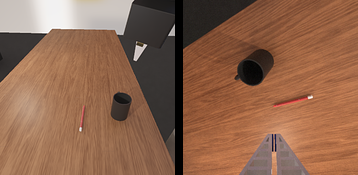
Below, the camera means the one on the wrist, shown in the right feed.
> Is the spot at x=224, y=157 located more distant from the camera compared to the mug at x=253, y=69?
Yep
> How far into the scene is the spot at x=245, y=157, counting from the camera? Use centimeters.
70.3
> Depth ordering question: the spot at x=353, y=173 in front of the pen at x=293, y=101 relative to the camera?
Nope
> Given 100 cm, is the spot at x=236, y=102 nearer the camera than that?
Yep
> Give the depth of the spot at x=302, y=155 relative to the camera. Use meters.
0.603
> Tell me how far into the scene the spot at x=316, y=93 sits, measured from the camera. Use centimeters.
47.2
